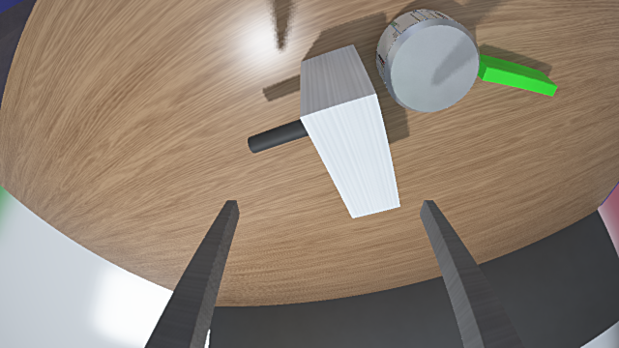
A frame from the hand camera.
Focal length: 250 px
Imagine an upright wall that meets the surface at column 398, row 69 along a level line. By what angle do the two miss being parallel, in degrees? approximately 90°
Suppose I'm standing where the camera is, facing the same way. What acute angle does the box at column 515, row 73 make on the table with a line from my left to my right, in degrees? approximately 1°
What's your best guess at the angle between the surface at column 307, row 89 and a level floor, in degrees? approximately 90°
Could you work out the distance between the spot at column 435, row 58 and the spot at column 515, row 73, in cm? approximately 9.1 cm
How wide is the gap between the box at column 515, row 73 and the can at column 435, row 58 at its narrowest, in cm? approximately 0.8 cm
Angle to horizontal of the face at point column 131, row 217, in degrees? approximately 0°
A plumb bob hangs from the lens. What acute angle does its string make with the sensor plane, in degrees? approximately 41°
